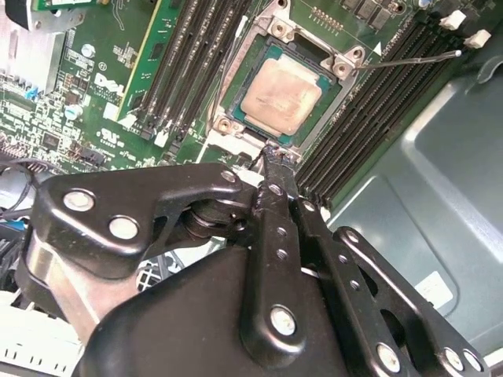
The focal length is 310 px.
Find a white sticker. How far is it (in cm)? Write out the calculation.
Location: (432, 288)
Endpoints: (425, 278), (444, 304)
Apparent size = sqrt((444 - 425)**2 + (304 - 278)**2) = 32 px
Real size ~ 1.5 cm
Depth = focal length * real size / apparent size = 310 * 1.5 / 32 = 14.5 cm
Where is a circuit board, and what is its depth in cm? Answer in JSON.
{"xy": [134, 102], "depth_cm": 19.1}
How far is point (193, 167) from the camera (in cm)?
10.7
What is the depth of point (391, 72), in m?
0.20
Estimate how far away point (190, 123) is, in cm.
22.0
